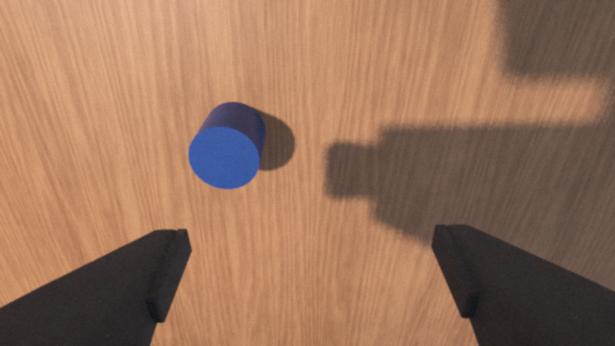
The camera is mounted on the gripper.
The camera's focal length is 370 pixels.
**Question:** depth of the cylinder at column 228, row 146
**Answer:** The cylinder at column 228, row 146 sits about 15.7 cm away.

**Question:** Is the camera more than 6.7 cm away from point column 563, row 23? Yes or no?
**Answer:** yes

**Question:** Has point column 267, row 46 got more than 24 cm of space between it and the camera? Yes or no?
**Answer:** no

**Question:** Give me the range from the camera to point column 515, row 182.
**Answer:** Depth: 20.3 cm.

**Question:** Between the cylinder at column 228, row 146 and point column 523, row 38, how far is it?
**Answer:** Just about 14.1 cm.

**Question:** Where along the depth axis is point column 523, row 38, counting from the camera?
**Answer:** Roughly 16.5 cm.

